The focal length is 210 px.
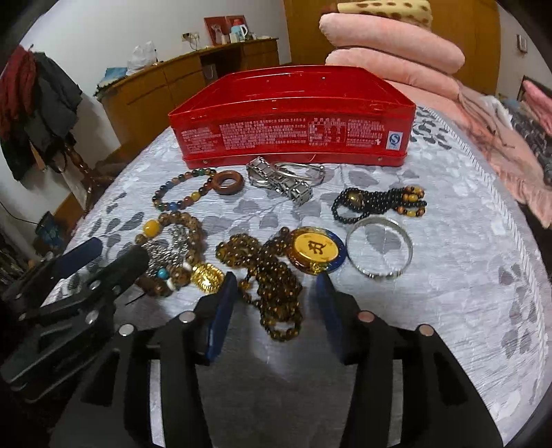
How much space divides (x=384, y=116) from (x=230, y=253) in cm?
17.1

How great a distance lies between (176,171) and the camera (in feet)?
0.742

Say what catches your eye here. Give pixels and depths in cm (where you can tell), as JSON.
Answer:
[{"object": "bed", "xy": [466, 276]}, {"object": "gold charm", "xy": [207, 277], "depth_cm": 12.6}, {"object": "silver bangle", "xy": [380, 250]}, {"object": "red tin", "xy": [293, 131], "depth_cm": 17.7}, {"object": "black bead string", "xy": [376, 203]}, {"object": "amber bead necklace", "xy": [273, 286]}]

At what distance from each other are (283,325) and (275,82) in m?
0.382

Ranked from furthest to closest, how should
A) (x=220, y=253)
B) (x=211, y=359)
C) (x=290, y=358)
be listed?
1. (x=220, y=253)
2. (x=290, y=358)
3. (x=211, y=359)

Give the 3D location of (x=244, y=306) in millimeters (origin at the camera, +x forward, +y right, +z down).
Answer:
(119, -19, 47)

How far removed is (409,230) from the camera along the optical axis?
0.139 metres

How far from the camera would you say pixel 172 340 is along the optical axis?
0.060m

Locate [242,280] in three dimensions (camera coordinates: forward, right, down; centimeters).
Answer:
(12.9, -2.2, 3.4)

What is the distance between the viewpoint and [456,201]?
0.150m

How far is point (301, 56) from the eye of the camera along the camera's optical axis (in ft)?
9.488

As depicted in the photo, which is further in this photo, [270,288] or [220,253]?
[220,253]

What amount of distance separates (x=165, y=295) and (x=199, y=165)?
14.8cm

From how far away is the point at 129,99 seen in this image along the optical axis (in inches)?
38.35

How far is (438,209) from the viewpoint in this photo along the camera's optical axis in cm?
14.7

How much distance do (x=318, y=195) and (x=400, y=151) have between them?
10.0 cm

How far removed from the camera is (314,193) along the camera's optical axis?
17.5cm

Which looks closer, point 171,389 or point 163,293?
point 171,389
